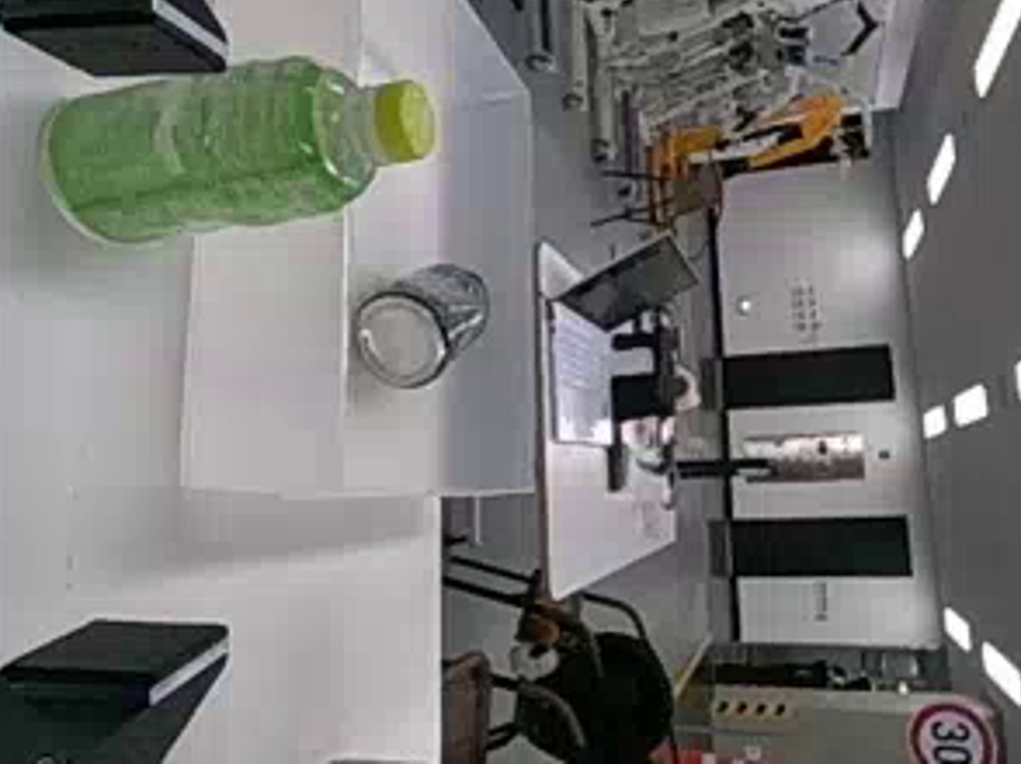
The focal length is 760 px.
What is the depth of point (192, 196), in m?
0.28
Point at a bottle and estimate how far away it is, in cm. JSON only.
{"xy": [251, 147], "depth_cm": 26.8}
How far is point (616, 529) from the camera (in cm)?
161.2
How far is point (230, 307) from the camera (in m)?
0.35
